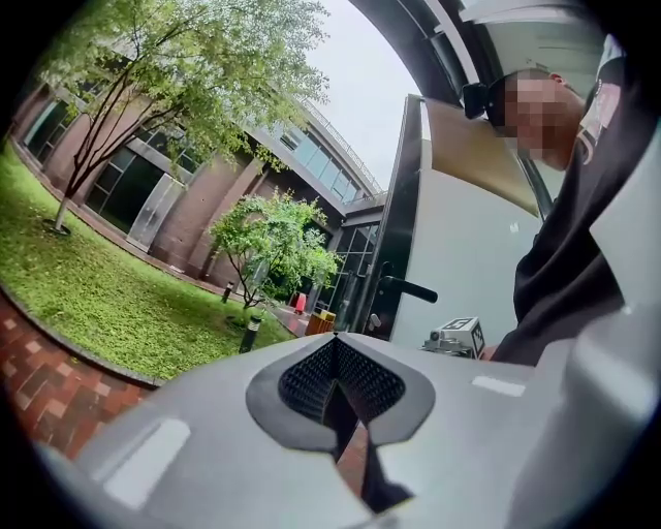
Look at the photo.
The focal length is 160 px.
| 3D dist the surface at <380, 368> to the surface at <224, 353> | 2.365 meters |
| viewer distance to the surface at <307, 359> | 0.079 meters |
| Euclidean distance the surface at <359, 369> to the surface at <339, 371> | 0.023 meters |
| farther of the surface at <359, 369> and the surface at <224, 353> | The surface at <224, 353> |
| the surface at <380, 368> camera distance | 0.068 meters |
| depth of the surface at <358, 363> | 0.081 meters |
